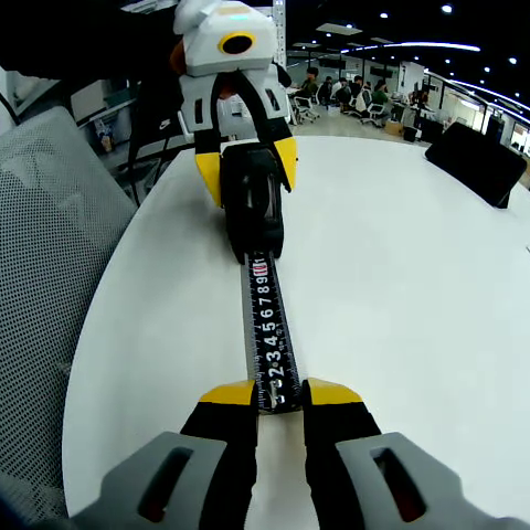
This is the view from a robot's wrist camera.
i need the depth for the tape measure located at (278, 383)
11.1 cm
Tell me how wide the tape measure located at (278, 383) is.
2.4 cm
